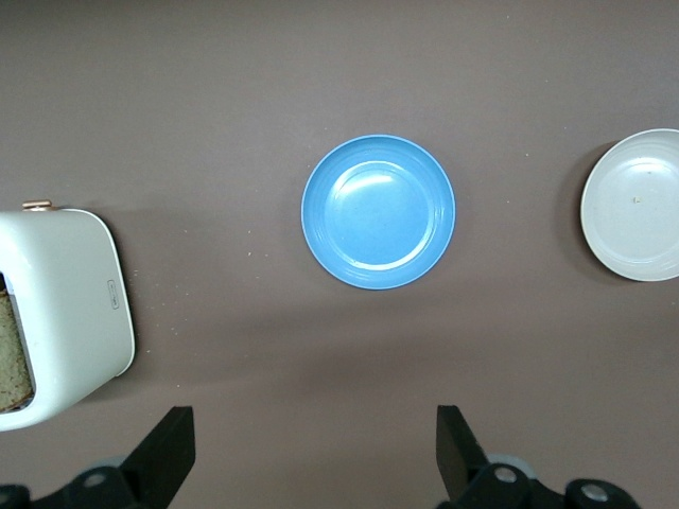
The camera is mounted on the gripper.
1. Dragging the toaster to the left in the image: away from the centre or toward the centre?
away from the centre
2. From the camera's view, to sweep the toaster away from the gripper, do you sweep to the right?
no
